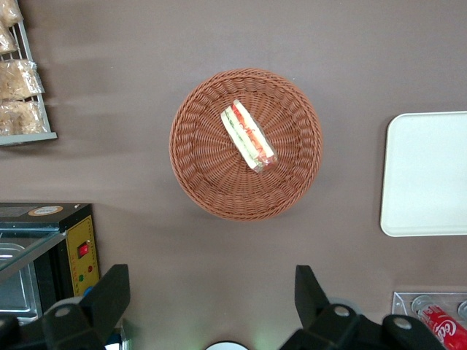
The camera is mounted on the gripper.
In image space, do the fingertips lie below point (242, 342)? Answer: no
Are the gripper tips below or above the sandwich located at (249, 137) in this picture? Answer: below
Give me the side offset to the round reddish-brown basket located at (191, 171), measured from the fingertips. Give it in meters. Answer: left by 0.076
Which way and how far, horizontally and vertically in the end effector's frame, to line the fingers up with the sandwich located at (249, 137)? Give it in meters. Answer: right by 0.039, then up by 0.068
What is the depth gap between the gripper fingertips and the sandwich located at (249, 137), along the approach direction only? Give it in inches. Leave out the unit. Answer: 13.5
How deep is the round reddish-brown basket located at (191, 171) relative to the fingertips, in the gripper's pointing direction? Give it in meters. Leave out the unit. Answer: 0.428
